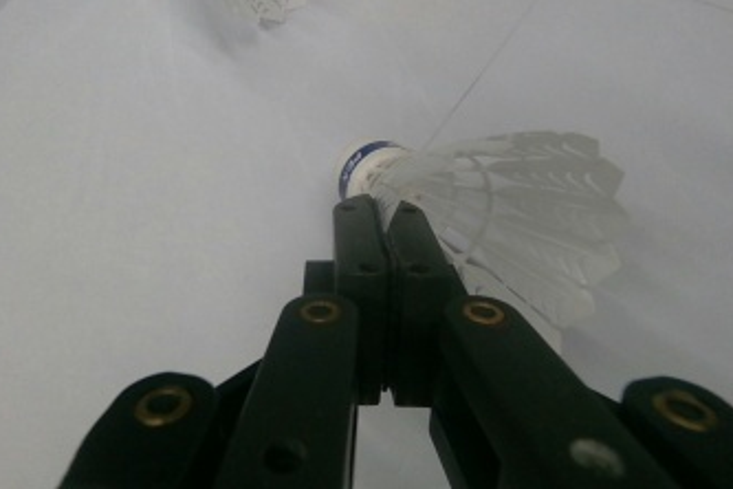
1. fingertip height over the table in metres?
0.05 metres
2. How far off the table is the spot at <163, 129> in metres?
0.00 metres
